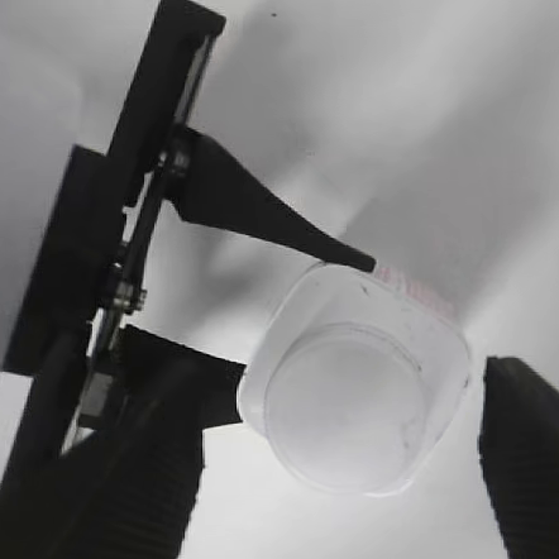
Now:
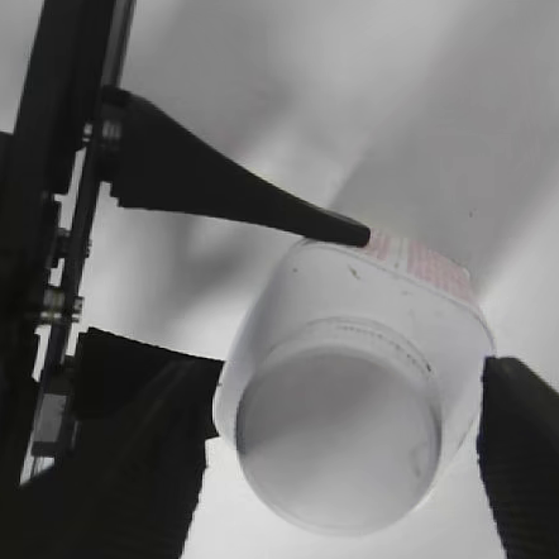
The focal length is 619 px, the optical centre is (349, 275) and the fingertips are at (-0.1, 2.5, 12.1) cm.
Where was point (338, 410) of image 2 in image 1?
[348, 391]
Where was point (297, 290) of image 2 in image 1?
[319, 299]
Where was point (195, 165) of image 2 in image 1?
[245, 191]
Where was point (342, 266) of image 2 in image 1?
[355, 283]
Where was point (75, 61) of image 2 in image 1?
[158, 102]
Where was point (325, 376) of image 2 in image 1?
[340, 363]
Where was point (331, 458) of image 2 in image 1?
[338, 429]
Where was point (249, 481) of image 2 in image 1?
[271, 442]
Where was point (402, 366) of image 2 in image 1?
[401, 362]
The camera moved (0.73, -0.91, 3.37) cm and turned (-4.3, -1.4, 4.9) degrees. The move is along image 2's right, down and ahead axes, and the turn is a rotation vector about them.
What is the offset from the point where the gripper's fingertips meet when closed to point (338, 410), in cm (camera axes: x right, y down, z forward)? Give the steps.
Match in image 1: (348, 391)
Lens distortion: small
Corrected for the turn = (348, 391) rotated by (4.3, 1.4, -4.9) degrees = (371, 343)
Parallax in y = 343 - 410 = -67 px
Pixels from centre = 343 - 275 = 68 px
Depth = (focal length × move down - pixels from centre × move ahead) / parallax = (619 × (-0.91) - 68 × 3.37) / (-67) = (-563.29 - 229.16) / (-67) = -792.45 / (-67) = 11.8 cm
Right of the camera = (x - centre x) × depth / focal length = (338 - 349) × 11.8 / 619 = -0.2 cm
Down from the camera = (y - centre y) × depth / focal length = (410 - 275) × 11.8 / 619 = 2.6 cm
From the fingertips = (right, down, depth) - fingertips = (-0.2, 2.6, 11.8) - (-0.1, 2.5, 12.1) = (-0.1, 0.1, -0.3) cm
Between the fingers? yes
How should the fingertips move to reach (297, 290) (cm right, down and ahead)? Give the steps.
Match in image 1: (319, 299)
Lens distortion: small
Corrected for the turn = (319, 299) rotated by (4.3, 1.4, -4.9) degrees = (334, 254)
Parallax in x = 334 - 297 = 37 px
Pixels from centre = 334 - 349 = -15 px
Depth = (focal length × move right - pixels from centre × move ahead) / parallax = (619 × 0.73 - (-15) × 3.37) / 37 = (451.87 - (-50.55)) / 37 = 502.42 / 37 = 13.6 cm
Right of the camera = (x - centre x) × depth / focal length = (297 - 349) × 13.6 / 619 = -1.1 cm
Down from the camera = (y - centre y) × depth / focal length = (290 - 275) × 13.6 / 619 = 0.3 cm
From the fingertips = (right, down, depth) - fingertips = (-1.1, 0.3, 13.6) - (-0.1, 2.5, 12.1) = (-1.0, -2.2, 1.5) cm
Between the fingers? no
